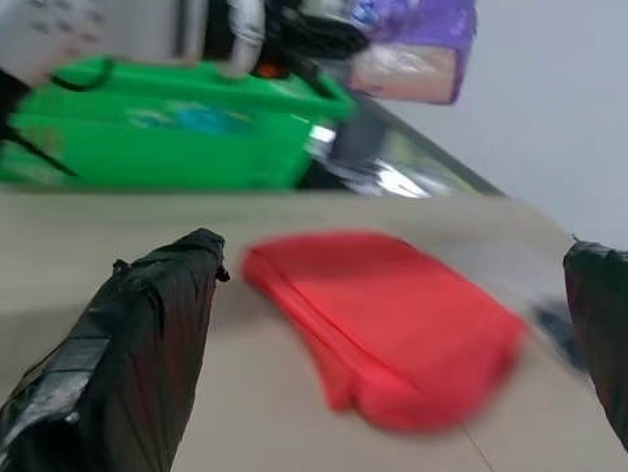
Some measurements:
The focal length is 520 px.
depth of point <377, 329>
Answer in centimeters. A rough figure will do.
It's 39cm away.

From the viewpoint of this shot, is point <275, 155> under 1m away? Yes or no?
Yes.

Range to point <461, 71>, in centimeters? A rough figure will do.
Close to 38cm.

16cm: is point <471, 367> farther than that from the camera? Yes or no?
Yes.

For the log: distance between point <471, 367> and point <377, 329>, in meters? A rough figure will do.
About 0.07m.

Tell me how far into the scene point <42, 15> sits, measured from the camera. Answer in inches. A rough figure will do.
10in from the camera.

